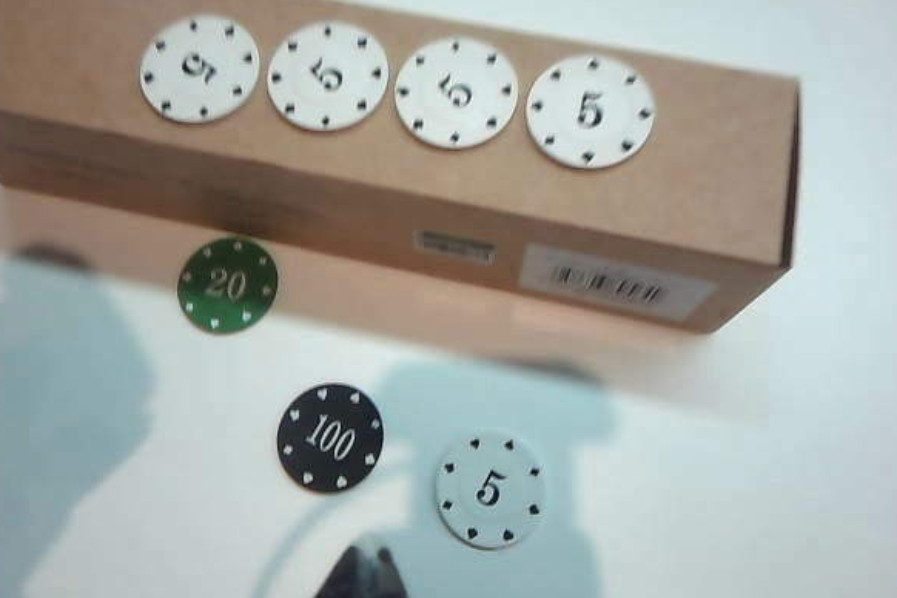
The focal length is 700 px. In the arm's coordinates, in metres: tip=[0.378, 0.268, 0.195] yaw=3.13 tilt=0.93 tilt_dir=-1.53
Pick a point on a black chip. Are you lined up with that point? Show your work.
Black chip: pixel (330, 435)
Where the gripper would land if lowered vertically: (438, 553)
Offset right in the picture ~ -0.039 m
Offset up in the picture ~ 0.039 m
Picture right, in the arm's axes = (cos(yaw), sin(yaw)) = (cos(3.13), sin(3.13)) = (-1.000, 0.012)
Picture up, in the arm's axes = (-sin(yaw), cos(yaw)) = (-0.012, -1.000)
Move = offset right * picture right + offset up * picture up = -0.039 * (-1.000, 0.012) + 0.039 * (-0.012, -1.000) = (0.039, -0.039) m
Target = tip + move = (0.378, 0.268) + (0.039, -0.039) = (0.417, 0.229) m
Length of the move = sqrt(0.039**2 + (-0.039)**2) = 0.055 m
Lined up (within 0.02 m)? 0.055 >= 0.02, so no
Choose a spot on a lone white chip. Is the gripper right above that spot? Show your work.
Lone white chip: pixel (492, 489)
Where the gripper would land if lowered vertically: (438, 553)
Offset right in the picture ~ 0.019 m
Offset up in the picture ~ 0.021 m
Picture right, in the arm's axes = (cos(yaw), sin(yaw)) = (cos(3.13), sin(3.13)) = (-1.000, 0.012)
Picture up, in the arm's axes = (-sin(yaw), cos(yaw)) = (-0.012, -1.000)
Move = offset right * picture right + offset up * picture up = 0.019 * (-1.000, 0.012) + 0.021 * (-0.012, -1.000) = (-0.019, -0.021) m
Target = tip + move = (0.378, 0.268) + (-0.019, -0.021) = (0.359, 0.247) m
Length of the move = sqrt((-0.019)**2 + (-0.021)**2) = 0.028 m
Lined up (within 0.02 m)? 0.028 >= 0.02, so no
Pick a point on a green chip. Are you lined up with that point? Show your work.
Green chip: pixel (227, 284)
Where the gripper would land if lowered vertically: (438, 553)
Offset right in the picture ~ -0.084 m
Offset up in the picture ~ 0.096 m
Picture right, in the arm's axes = (cos(yaw), sin(yaw)) = (cos(3.13), sin(3.13)) = (-1.000, 0.012)
Picture up, in the arm's axes = (-sin(yaw), cos(yaw)) = (-0.012, -1.000)
Move = offset right * picture right + offset up * picture up = -0.084 * (-1.000, 0.012) + 0.096 * (-0.012, -1.000) = (0.083, -0.097) m
Target = tip + move = (0.378, 0.268) + (0.083, -0.097) = (0.461, 0.171) m
Length of the move = sqrt(0.083**2 + (-0.097)**2) = 0.128 m
Lined up (within 0.02 m)? 0.128 >= 0.02, so no
